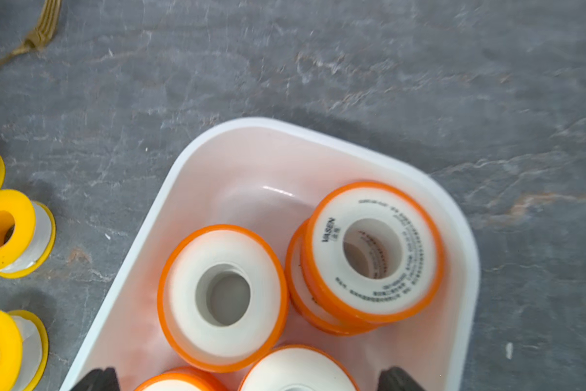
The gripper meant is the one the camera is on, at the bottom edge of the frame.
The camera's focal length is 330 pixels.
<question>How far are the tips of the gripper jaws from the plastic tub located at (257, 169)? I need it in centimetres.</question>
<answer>14.3</answer>
